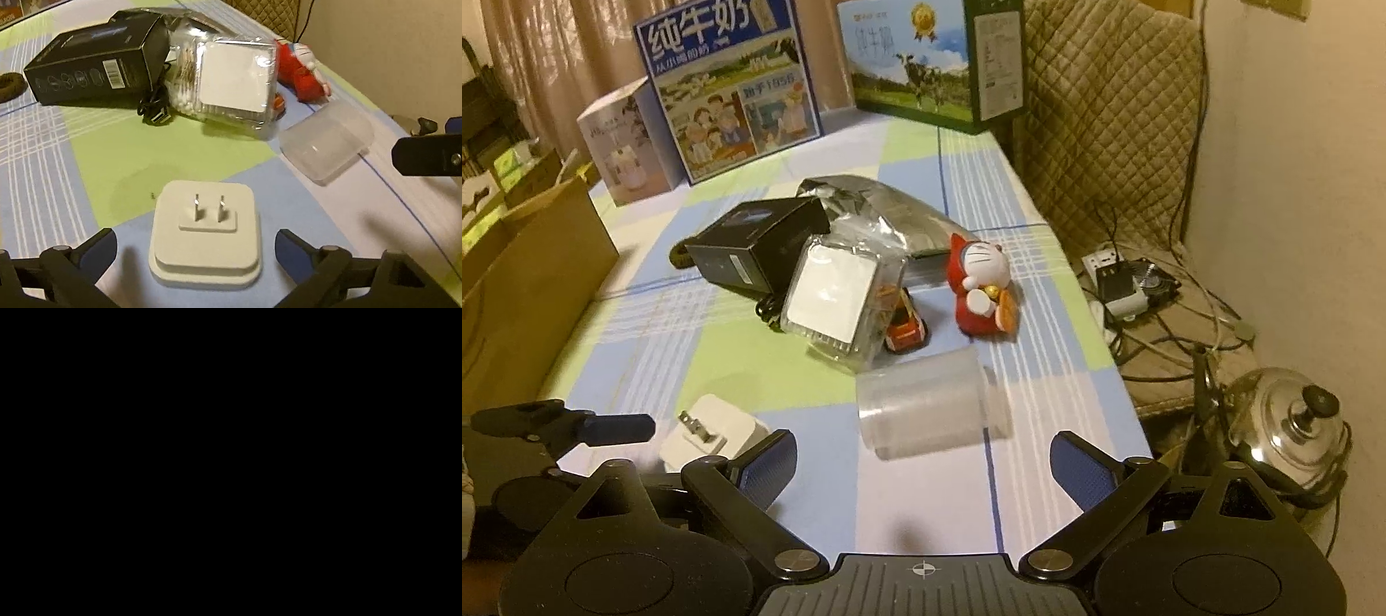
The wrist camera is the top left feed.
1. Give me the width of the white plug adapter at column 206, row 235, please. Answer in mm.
It measures about 60 mm.
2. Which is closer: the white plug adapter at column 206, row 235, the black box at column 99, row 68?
The nearer one is the white plug adapter.
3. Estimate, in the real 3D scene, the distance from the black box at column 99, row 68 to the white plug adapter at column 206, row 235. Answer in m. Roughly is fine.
I'd say 0.17 m.
